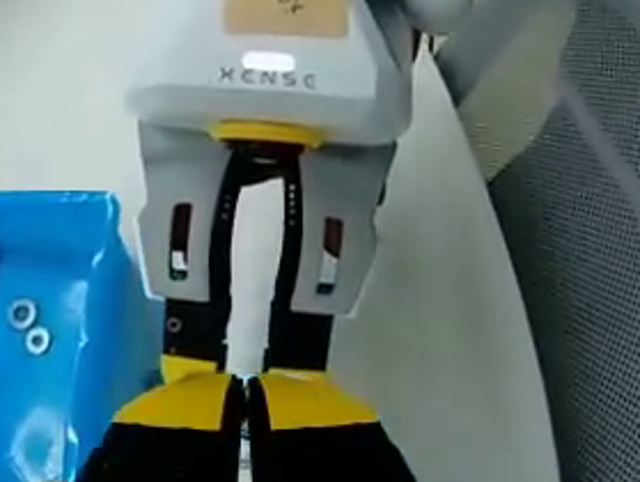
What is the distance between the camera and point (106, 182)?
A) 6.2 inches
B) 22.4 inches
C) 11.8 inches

C

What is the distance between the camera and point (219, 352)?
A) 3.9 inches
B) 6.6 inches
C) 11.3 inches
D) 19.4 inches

B

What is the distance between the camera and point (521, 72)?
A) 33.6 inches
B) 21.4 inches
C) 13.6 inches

C

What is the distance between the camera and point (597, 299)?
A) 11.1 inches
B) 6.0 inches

A

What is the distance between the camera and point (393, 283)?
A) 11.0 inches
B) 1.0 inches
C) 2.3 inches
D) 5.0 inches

A

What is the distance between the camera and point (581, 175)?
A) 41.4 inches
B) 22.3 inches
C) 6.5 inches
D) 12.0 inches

D

